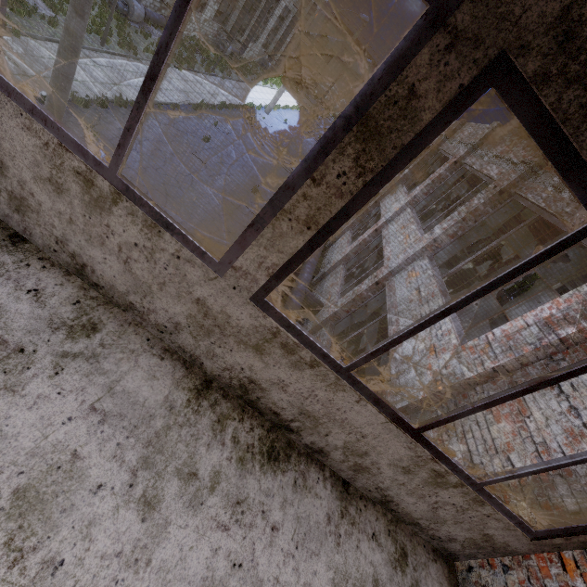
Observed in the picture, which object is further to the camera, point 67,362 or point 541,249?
point 67,362

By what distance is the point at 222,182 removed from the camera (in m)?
14.2

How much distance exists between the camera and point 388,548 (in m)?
2.43

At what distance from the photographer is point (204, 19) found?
2550 centimetres

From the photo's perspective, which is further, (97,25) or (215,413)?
(97,25)

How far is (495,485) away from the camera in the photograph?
3.02 m

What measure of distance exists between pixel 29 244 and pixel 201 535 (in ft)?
6.84

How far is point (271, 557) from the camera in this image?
1.82 meters

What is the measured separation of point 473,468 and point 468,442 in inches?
11.9

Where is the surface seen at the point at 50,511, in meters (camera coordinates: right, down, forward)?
(-1.09, 0.98, 1.33)

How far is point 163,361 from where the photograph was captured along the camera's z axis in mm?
2085

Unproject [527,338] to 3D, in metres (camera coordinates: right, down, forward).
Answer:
(2.86, 0.56, 3.63)

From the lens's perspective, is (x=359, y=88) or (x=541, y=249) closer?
(x=541, y=249)

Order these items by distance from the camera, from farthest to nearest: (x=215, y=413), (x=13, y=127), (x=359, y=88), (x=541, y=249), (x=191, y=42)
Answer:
(x=359, y=88)
(x=191, y=42)
(x=215, y=413)
(x=13, y=127)
(x=541, y=249)

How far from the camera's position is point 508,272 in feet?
4.53

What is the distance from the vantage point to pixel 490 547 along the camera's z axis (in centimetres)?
258

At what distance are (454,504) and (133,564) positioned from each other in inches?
90.4

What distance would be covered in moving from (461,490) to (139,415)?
238 cm

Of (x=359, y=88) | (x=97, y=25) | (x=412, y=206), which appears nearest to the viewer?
(x=412, y=206)

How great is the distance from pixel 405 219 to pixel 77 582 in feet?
37.3

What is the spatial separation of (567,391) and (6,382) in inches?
182

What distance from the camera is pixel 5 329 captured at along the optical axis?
1.60 metres

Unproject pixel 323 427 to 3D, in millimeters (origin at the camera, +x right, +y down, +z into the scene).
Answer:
(225, 1013, 2254)
